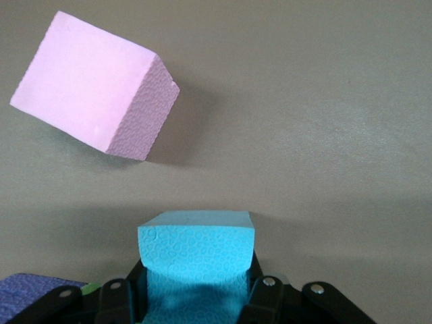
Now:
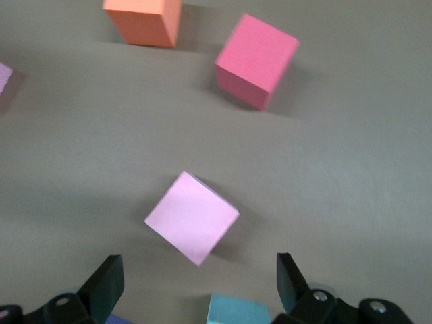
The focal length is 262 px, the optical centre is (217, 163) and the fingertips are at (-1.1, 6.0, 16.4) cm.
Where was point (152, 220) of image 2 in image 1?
[20, 99]
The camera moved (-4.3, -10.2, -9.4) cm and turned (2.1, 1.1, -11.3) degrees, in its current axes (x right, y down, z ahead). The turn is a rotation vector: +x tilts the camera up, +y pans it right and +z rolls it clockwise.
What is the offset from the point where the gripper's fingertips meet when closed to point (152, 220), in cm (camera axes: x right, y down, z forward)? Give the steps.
Match in image 1: (20, 99)
Lens distortion: small
Without the rotation = (20, 99) rotated by (-2.1, -1.1, 11.3) degrees = (30, 70)
Disparity in y = 70 - 220 = -150 px
Pixels from centre = 70 - 163 = -93 px
Depth = (focal length · move down - pixels from centre · move ahead) / disparity = (262 · (-10.2) - (-93) · (-9.4)) / (-150) = (-2672.4 - 874.2) / (-150) = -3546.6 / (-150) = 23.6 cm
Right of the camera = (x - centre x) · depth / focal length = (152 - 217) · 23.6 / 262 = -5.9 cm
Down from the camera = (y - centre y) · depth / focal length = (220 - 163) · 23.6 / 262 = 5.1 cm
Offset = (right, down, depth) - fingertips = (-5.9, 5.1, 23.6) - (-1.1, 6.0, 16.4) = (-4.8, -0.9, 7.2) cm
Between the fingers? no
